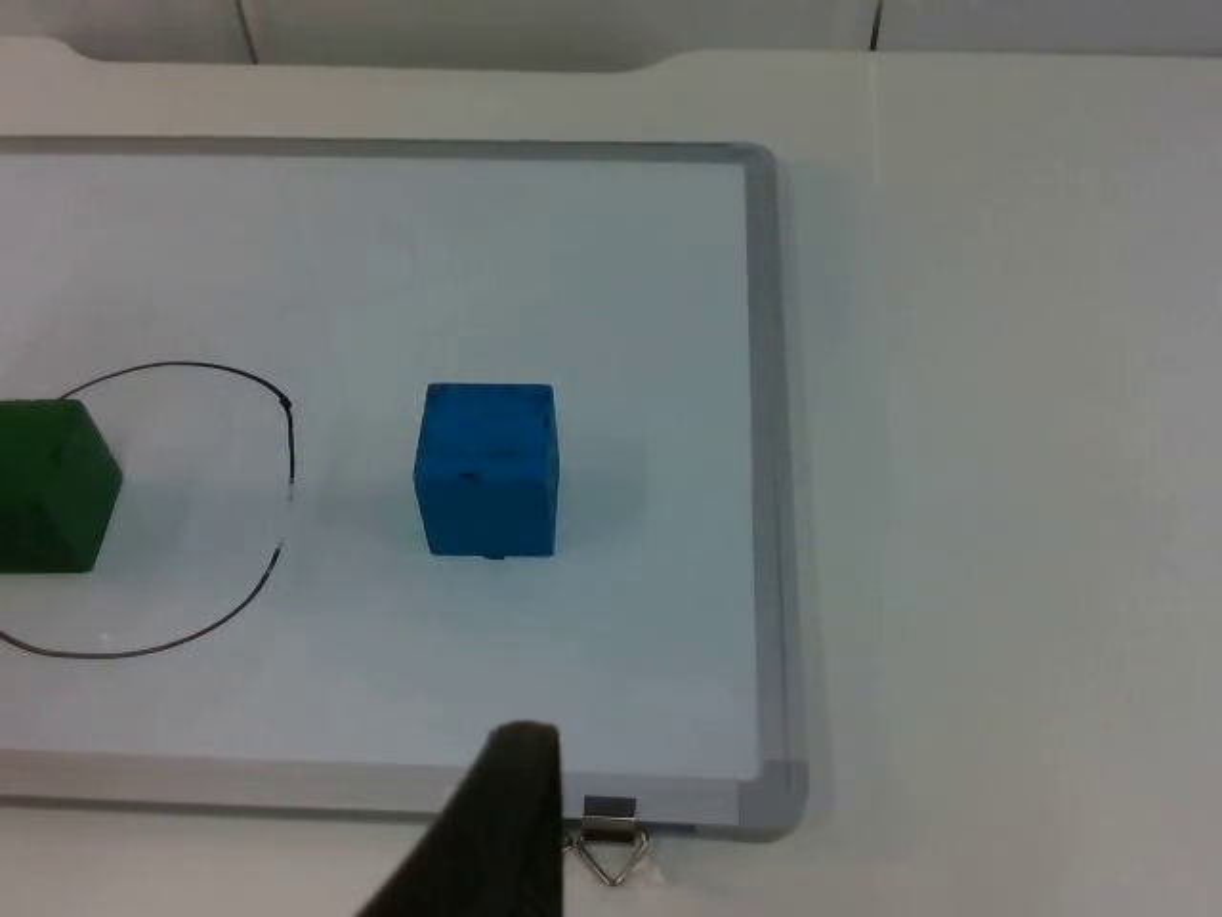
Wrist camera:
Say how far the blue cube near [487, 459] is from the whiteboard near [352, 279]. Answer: 0.197 meters
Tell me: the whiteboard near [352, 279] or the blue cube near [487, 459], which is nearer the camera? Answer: the blue cube
